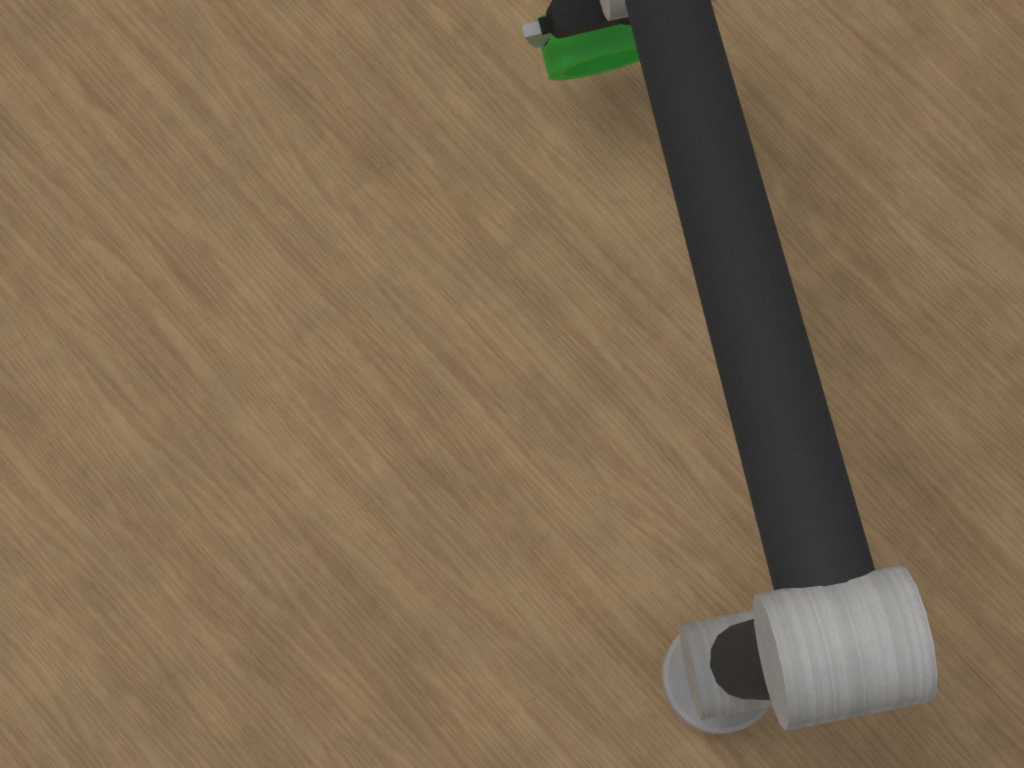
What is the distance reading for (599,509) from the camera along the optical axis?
1687 millimetres

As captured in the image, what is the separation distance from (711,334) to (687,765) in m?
0.61

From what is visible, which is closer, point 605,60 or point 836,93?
point 605,60

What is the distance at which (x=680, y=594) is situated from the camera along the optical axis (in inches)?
65.75

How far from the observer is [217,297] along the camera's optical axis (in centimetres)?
173.2

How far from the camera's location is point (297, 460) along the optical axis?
169.8cm

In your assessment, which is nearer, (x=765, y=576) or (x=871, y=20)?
(x=765, y=576)

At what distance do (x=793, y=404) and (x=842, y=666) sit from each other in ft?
0.55

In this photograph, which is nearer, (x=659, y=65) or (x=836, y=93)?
(x=659, y=65)

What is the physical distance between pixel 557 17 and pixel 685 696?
591 millimetres

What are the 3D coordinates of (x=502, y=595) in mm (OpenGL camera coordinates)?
(-9, -189, -1671)

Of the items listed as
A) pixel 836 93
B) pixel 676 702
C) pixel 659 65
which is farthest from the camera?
pixel 836 93

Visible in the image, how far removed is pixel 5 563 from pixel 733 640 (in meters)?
0.71

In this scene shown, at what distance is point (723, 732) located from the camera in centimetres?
161.2

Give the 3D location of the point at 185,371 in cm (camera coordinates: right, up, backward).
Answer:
(-30.0, 1.2, -171.7)

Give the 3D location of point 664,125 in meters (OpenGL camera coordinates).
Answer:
(0.100, 0.170, -1.230)

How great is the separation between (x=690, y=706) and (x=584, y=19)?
0.59m

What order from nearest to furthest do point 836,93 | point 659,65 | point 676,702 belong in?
1. point 659,65
2. point 676,702
3. point 836,93

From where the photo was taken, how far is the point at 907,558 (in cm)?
167.6

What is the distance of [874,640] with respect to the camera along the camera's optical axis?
1.00m

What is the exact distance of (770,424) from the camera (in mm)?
1083

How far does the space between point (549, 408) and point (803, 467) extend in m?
0.66

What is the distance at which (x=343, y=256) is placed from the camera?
1.74 m
